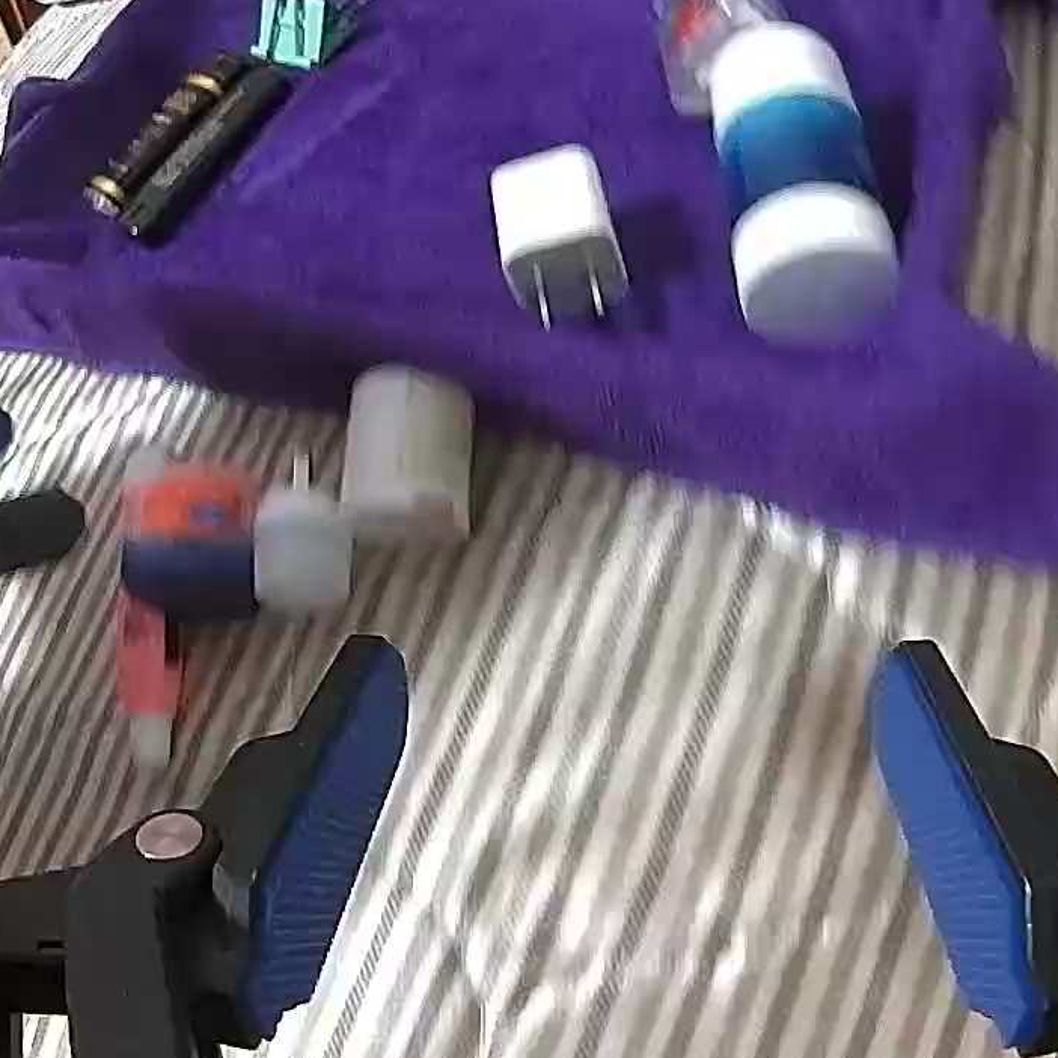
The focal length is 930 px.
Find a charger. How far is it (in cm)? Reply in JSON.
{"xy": [556, 223], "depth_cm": 21.0}
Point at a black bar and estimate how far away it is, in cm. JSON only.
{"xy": [210, 155], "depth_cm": 28.8}
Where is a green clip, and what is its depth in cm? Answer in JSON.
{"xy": [300, 30], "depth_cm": 30.8}
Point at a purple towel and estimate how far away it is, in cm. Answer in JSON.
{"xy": [473, 103], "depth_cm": 28.0}
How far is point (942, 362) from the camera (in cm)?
16.0
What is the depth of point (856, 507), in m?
0.178
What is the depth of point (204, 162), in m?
0.286
